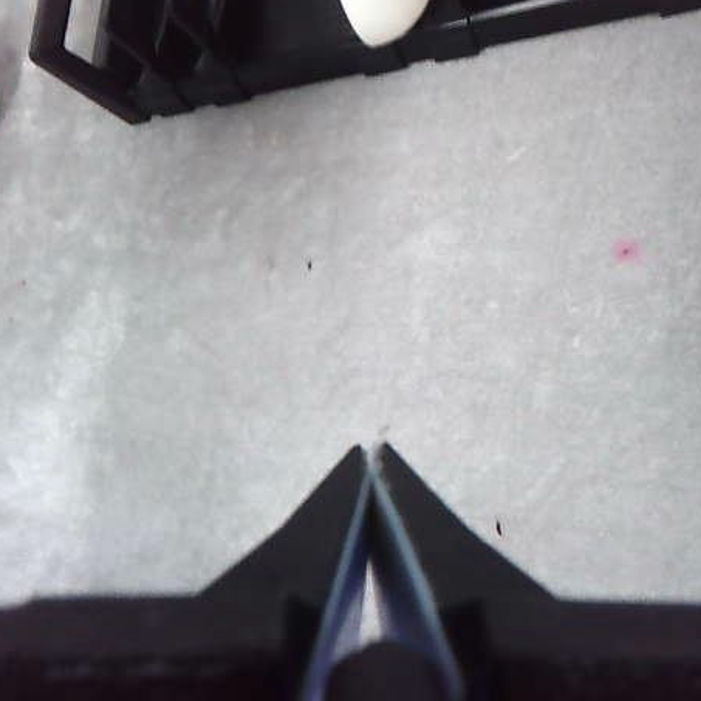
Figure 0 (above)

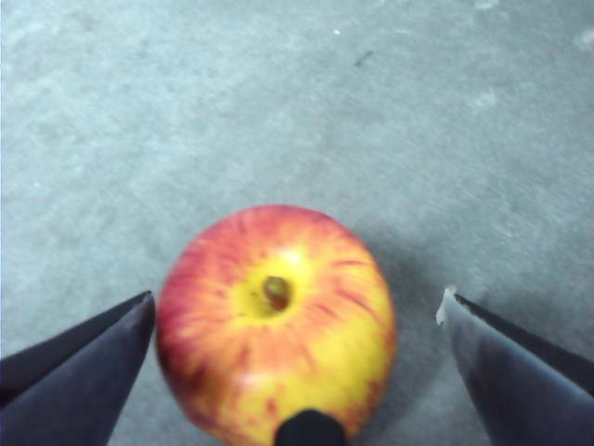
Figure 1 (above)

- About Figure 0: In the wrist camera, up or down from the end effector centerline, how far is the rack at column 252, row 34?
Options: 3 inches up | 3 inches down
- 3 inches up
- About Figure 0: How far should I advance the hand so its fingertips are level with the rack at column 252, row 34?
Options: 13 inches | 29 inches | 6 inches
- 13 inches
